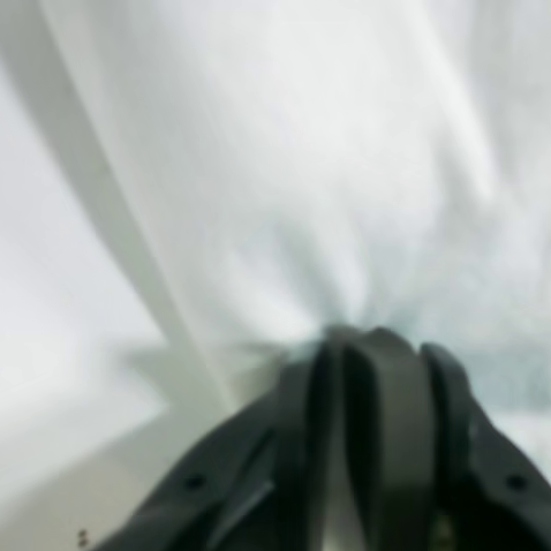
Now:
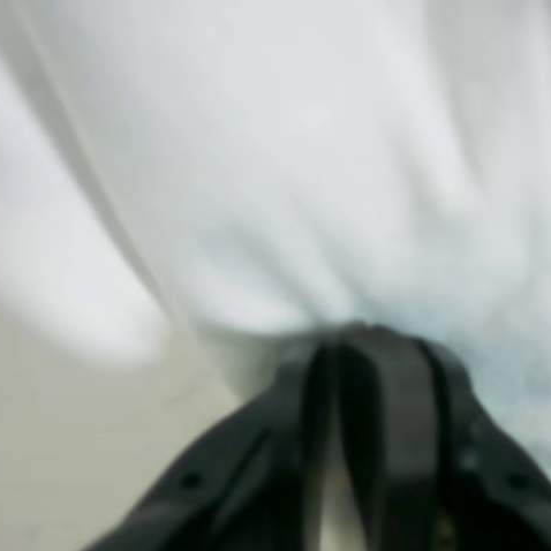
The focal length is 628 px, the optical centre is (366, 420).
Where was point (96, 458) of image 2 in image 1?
[118, 164]
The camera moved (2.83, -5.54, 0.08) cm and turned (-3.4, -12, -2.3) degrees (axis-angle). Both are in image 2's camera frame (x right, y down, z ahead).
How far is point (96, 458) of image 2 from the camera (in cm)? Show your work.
In image 1: (118, 164)
Lens distortion: small
Without the rotation = (118, 164) rotated by (3.4, 12, 2.3) degrees = (267, 128)
Parallax in y = 128 - 458 = -330 px
Pixels from centre = 128 - 420 = -292 px
Depth = (focal length * move down - pixels from centre * move ahead) / parallax = (628 * (-5.54) - (-292) * 0.08) / (-330) = (-3479.12 - (-23.36)) / (-330) = -3455.76 / (-330) = 10.5 cm
